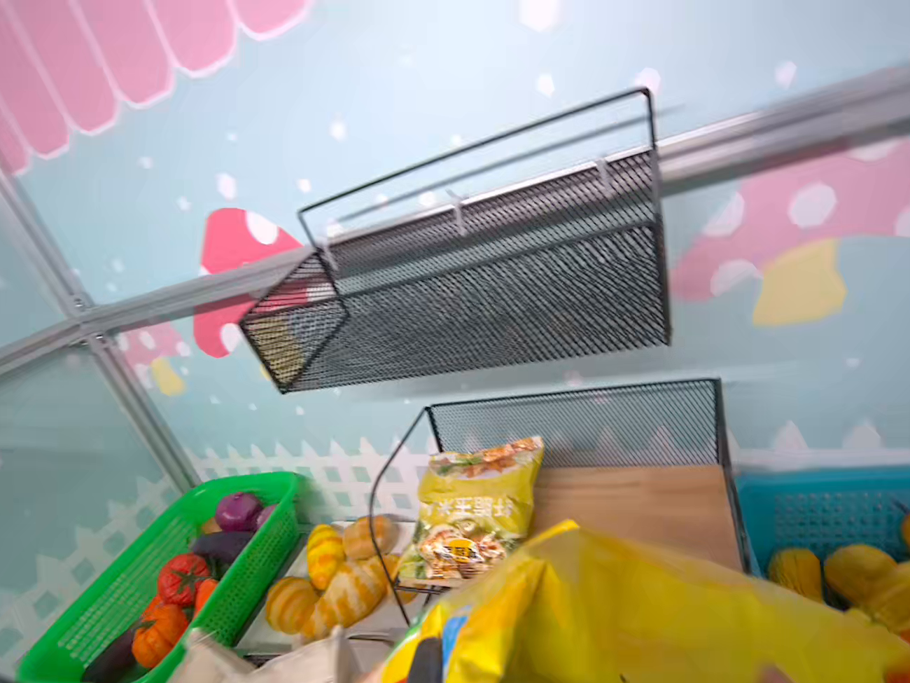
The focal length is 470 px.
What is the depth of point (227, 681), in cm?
30.4
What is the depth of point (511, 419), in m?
0.61
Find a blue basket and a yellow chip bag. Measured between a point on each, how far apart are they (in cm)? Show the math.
Blue basket: pixel (808, 520), depth ~ 49.0 cm
Yellow chip bag: pixel (477, 488), depth ~ 43.3 cm
Offset across the image ~ 35.1 cm
Depth offset = 49.0 - 43.3 = 5.7 cm
Straight-line distance = sqrt(offset across the image**2 + depth offset**2) = sqrt(35.1**2 + 5.7**2) = 35.6 cm
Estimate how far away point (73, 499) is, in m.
0.78
